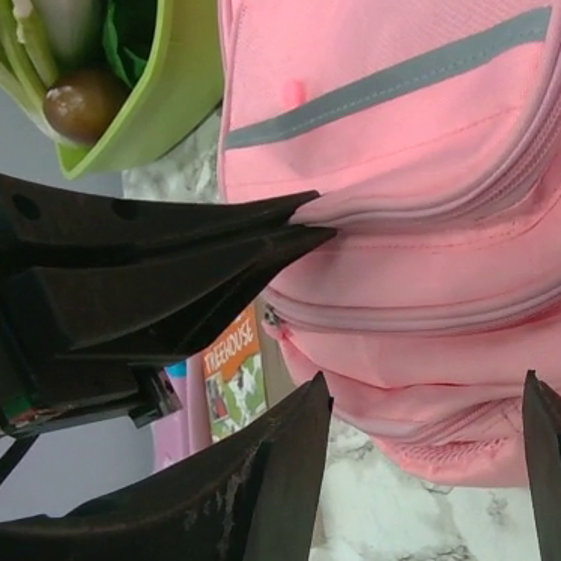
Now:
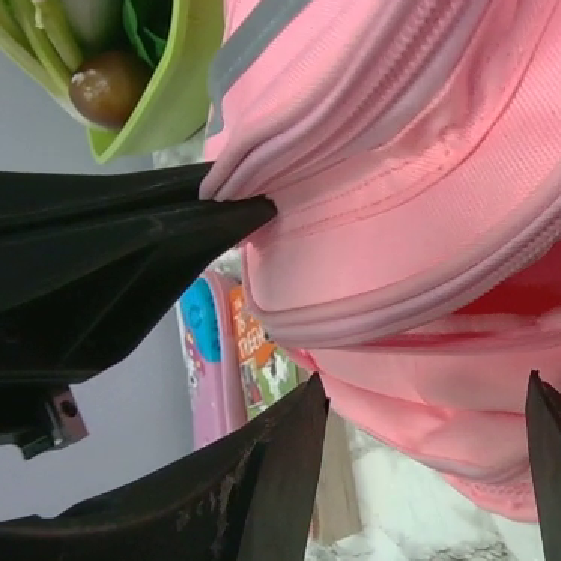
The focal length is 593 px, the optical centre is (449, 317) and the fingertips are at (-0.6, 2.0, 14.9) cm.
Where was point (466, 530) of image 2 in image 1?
[429, 535]
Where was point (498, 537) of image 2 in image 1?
[460, 540]
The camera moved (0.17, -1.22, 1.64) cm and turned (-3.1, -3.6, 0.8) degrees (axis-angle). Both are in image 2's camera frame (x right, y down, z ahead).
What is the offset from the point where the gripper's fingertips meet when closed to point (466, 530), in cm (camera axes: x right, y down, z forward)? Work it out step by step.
Match in image 1: (429, 535)
Lens distortion: small
With the camera's turn undone = (429, 535) rotated by (3.1, 3.6, -0.8) degrees = (469, 499)
Parallax in y = 499 - 530 = -31 px
Pixels from centre = 499 - 317 = 182 px
Depth = (focal length · move down - pixels from centre · move ahead) / parallax = (593 · (-1.22) - 182 · 1.64) / (-31) = (-723.46 - 298.48) / (-31) = -1021.94 / (-31) = 33.0 cm
Right of the camera = (x - centre x) · depth / focal length = (466 - 449) · 33.0 / 593 = 0.9 cm
Down from the camera = (y - centre y) · depth / focal length = (530 - 317) · 33.0 / 593 = 11.9 cm
Offset = (right, down, depth) - fingertips = (0.9, 11.9, 33.0) - (-0.6, 2.0, 14.9) = (1.5, 9.9, 18.1) cm
Would closing now pinch that exact spot? no
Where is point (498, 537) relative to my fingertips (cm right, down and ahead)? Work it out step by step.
Match in image 1: (460, 540)
Lens distortion: small
With the camera's turn undone = (460, 540) rotated by (3.1, 3.6, -0.8) degrees = (500, 504)
Parallax in y = 504 - 537 = -33 px
Pixels from centre = 504 - 317 = 187 px
Depth = (focal length · move down - pixels from centre · move ahead) / parallax = (593 · (-1.22) - 187 · 1.64) / (-33) = (-723.46 - 306.68) / (-33) = -1030.14 / (-33) = 31.2 cm
Right of the camera = (x - centre x) · depth / focal length = (498 - 449) · 31.2 / 593 = 2.6 cm
Down from the camera = (y - centre y) · depth / focal length = (537 - 317) · 31.2 / 593 = 11.6 cm
Offset = (right, down, depth) - fingertips = (2.6, 11.6, 31.2) - (-0.6, 2.0, 14.9) = (3.2, 9.6, 16.3) cm
Would closing now pinch that exact spot? no
